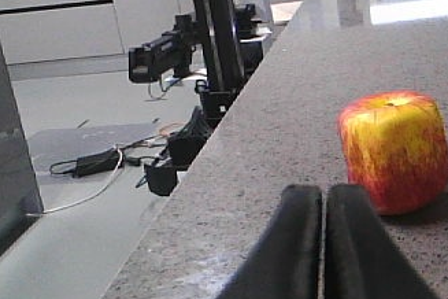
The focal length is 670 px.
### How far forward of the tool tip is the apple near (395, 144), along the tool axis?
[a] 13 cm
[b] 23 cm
[b] 23 cm

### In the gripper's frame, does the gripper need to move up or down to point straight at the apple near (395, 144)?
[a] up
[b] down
[b] down

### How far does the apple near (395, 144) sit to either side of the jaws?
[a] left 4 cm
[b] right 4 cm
[b] right 4 cm

